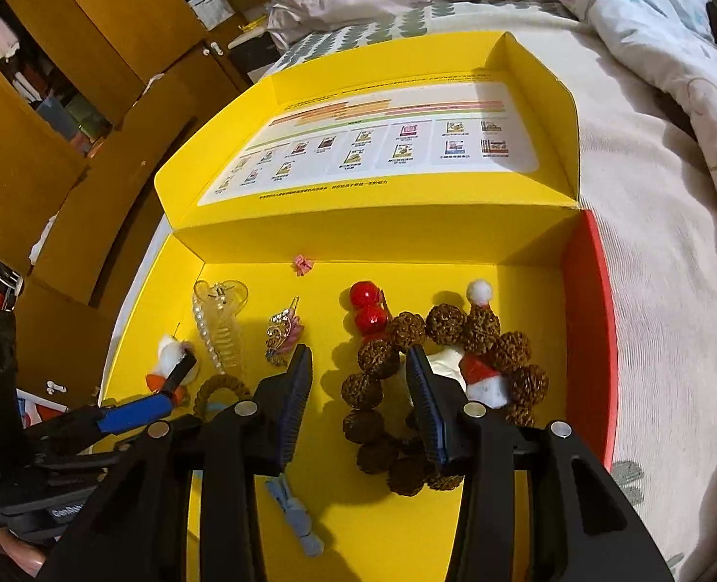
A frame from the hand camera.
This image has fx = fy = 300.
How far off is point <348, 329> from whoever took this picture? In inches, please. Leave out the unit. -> 7.4
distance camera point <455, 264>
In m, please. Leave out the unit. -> 0.183
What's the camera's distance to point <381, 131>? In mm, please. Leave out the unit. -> 210
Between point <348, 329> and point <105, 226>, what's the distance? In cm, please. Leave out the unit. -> 87.5
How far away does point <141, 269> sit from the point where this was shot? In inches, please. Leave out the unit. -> 13.7
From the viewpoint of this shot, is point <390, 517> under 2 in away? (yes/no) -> no
